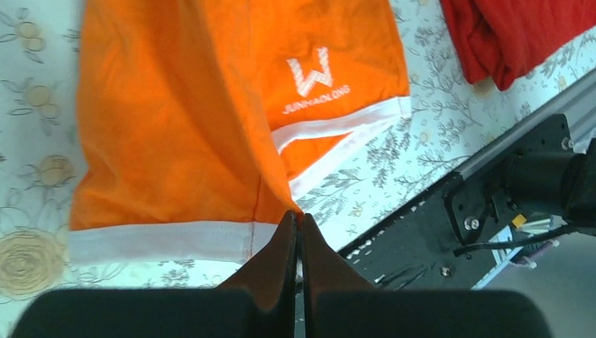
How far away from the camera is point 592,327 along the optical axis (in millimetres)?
493

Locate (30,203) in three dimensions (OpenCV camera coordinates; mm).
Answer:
(-157, 20, 221)

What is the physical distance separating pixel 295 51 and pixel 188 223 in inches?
5.68

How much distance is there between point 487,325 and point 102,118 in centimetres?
23.2

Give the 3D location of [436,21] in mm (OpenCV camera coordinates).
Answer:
(128, -136, 343)

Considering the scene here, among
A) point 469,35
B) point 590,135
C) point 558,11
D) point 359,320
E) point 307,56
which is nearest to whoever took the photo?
point 359,320

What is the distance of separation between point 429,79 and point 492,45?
63 millimetres

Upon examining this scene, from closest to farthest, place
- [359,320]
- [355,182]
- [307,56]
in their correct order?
[359,320] → [307,56] → [355,182]

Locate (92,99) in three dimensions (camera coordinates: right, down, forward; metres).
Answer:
(-0.119, -0.040, 0.219)

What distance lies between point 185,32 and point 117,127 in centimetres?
6.8

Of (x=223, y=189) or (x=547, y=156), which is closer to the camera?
(x=223, y=189)

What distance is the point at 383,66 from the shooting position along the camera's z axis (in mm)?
307

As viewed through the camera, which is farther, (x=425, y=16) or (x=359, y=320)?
(x=425, y=16)

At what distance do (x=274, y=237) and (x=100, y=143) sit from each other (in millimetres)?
155

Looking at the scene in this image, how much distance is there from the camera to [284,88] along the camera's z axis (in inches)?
10.77

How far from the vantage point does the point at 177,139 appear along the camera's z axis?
9.07 inches

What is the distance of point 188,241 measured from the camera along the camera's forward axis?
23.4 centimetres

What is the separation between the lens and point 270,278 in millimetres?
84

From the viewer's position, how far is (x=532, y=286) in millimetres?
431

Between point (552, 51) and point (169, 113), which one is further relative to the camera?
point (552, 51)

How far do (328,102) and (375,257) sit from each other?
0.467 feet

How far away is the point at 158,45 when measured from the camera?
226 millimetres

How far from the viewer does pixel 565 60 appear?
1.418ft
